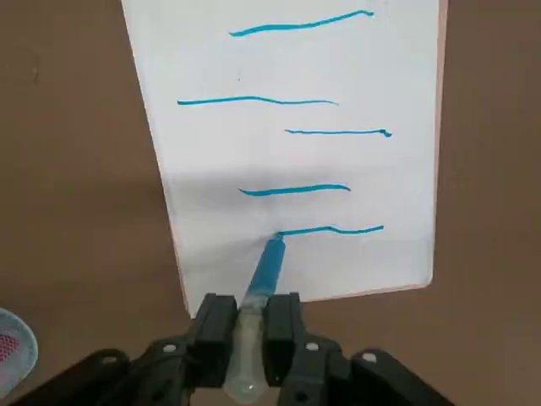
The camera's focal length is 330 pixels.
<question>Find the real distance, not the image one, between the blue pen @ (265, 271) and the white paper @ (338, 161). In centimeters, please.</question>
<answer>11.4 cm</answer>
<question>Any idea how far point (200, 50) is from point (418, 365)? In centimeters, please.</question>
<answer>34.6 cm</answer>
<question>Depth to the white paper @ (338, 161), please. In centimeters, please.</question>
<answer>25.8 cm</answer>
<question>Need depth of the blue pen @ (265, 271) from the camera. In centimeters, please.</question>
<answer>19.3 cm</answer>
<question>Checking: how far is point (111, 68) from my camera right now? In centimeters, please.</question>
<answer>22.6 cm</answer>
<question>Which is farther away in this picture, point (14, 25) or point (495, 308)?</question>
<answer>Point (495, 308)</answer>
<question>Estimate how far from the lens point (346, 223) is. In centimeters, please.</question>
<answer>27.3 cm</answer>
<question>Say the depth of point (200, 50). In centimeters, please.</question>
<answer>22.8 cm</answer>
